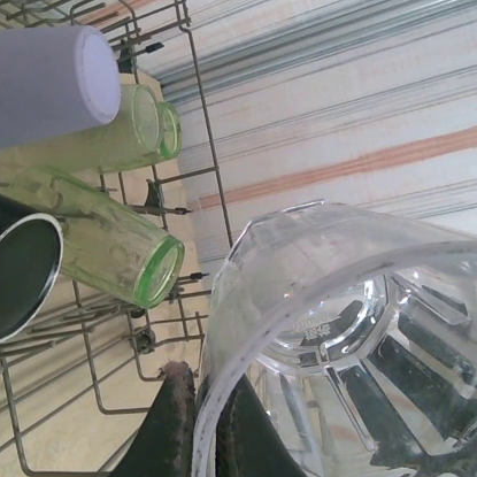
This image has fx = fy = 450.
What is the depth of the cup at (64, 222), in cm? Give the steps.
Real size ≈ 15.7 cm
Opposite edges: (5, 189), (172, 283)
Size in pixels = sqrt((172 - 5)^2 + (283 - 189)^2) = 192 px
Depth = focal length * real size / size in pixels = 450 * 15.7 / 192 = 36.8 cm
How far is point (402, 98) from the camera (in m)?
0.806
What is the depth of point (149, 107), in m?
0.397
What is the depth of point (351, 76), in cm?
83.1
